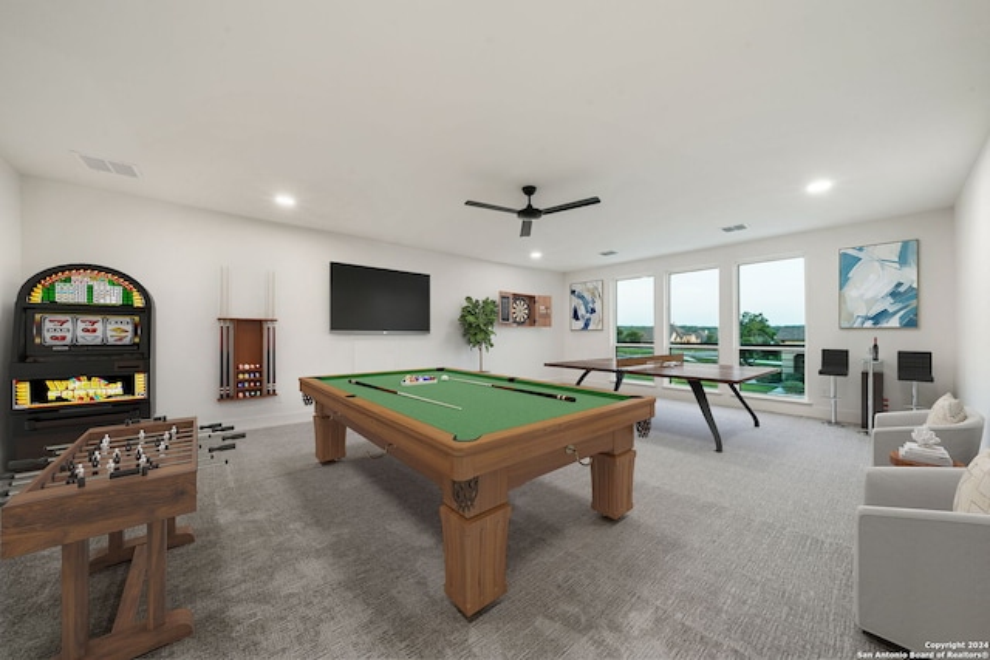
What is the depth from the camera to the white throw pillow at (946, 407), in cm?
248.2
